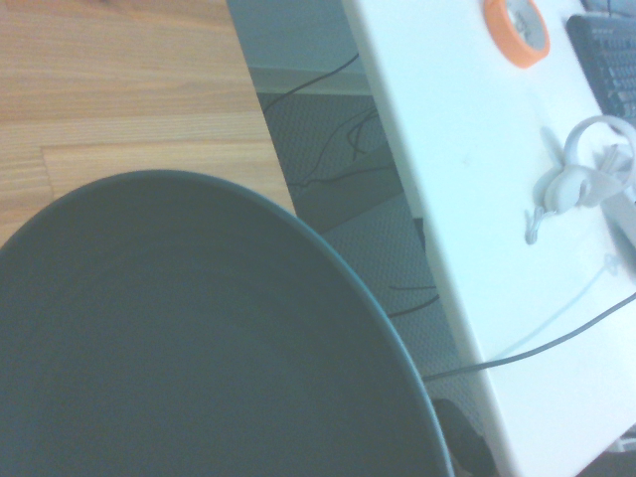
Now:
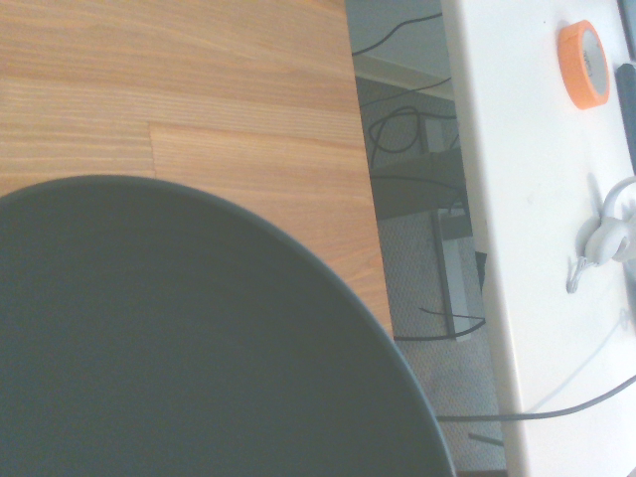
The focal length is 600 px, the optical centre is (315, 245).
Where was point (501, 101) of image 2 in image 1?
[419, 77]
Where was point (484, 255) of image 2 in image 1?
[421, 220]
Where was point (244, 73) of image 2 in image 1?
[132, 93]
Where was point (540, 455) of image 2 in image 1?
[512, 398]
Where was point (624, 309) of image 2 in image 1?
[610, 254]
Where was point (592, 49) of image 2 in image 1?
[524, 8]
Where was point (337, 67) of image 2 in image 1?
[231, 74]
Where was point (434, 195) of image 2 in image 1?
[396, 178]
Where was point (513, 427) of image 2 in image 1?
[476, 379]
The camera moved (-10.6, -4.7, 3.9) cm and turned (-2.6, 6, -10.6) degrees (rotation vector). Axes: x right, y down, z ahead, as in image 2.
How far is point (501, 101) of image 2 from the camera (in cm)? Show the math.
Match in image 1: (419, 77)
Lens distortion: small
Corrected for the turn = (419, 77) rotated by (2.6, -6, 10.6) degrees = (388, 66)
Parallax in x = 388 - 501 = -113 px
Pixels from centre = 388 - 315 = 73 px
Depth = (focal length * move right - pixels from centre * move ahead) / parallax = (600 * (-10.6) - 73 * 3.9) / (-113) = (-6360 - 284.7) / (-113) = -6644.7 / (-113) = 58.8 cm
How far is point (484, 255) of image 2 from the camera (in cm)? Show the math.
Match in image 1: (421, 220)
Lens distortion: small
Corrected for the turn = (421, 220) rotated by (2.6, -6, 10.6) degrees = (363, 207)
Parallax in x = 363 - 484 = -121 px
Pixels from centre = 363 - 315 = 48 px
Depth = (focal length * move right - pixels from centre * move ahead) / parallax = (600 * (-10.6) - 48 * 3.9) / (-121) = (-6360 - 187.2) / (-121) = -6547.2 / (-121) = 54.1 cm
